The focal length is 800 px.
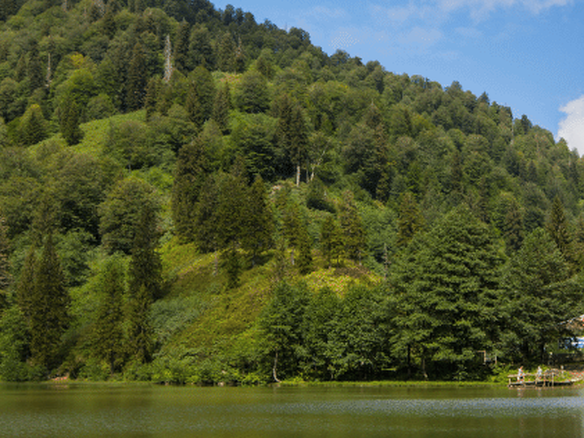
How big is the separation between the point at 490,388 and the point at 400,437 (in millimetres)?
40220

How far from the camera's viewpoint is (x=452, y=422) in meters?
44.0

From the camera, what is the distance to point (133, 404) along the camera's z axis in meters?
64.2

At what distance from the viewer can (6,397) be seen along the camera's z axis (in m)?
78.0

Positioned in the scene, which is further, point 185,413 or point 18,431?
point 185,413

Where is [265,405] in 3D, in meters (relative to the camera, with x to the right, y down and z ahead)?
(-1.73, 13.59, 60.11)

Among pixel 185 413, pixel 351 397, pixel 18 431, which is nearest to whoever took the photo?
pixel 18 431

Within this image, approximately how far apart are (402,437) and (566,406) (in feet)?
63.8

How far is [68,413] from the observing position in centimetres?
5568

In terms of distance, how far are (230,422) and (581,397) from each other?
30294 millimetres

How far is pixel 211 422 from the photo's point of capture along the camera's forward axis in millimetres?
47452

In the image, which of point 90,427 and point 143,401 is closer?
point 90,427

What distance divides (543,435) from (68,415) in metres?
31.3

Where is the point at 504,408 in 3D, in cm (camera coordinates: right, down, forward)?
(1408, 1261, 5229)

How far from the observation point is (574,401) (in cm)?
5706

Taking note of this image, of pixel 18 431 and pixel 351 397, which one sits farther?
pixel 351 397

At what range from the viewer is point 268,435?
1569 inches

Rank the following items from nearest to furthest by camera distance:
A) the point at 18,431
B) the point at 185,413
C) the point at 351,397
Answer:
1. the point at 18,431
2. the point at 185,413
3. the point at 351,397

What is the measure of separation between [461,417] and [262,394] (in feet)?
102

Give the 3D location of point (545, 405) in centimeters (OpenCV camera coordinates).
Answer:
(1738, 1285, 5359)

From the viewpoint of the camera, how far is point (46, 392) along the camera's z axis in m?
84.1

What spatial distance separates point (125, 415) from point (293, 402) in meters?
13.8

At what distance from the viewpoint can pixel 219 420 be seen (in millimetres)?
48186
